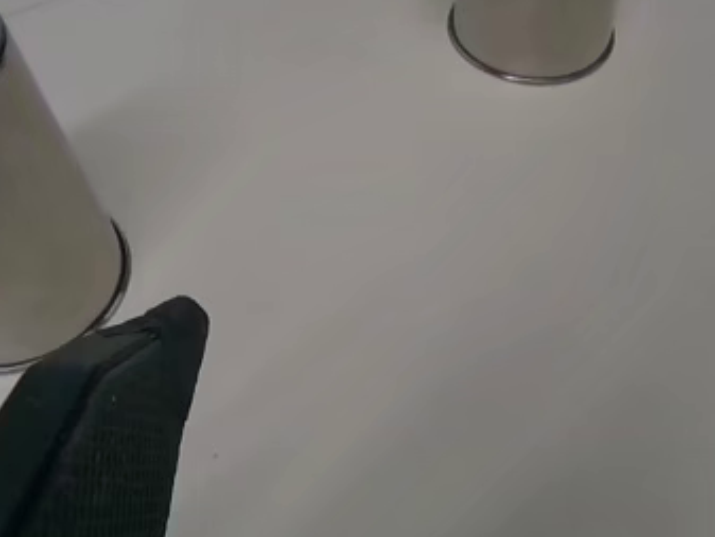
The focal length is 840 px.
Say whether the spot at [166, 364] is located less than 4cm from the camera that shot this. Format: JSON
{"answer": false}
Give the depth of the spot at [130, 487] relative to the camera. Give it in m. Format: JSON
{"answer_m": 0.079}
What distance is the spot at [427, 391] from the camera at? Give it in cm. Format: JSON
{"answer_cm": 20.7}
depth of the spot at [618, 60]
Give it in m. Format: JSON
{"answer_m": 0.285}
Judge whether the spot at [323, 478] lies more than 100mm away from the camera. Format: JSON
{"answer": true}
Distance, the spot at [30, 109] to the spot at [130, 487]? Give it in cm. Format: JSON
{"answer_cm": 13.1}
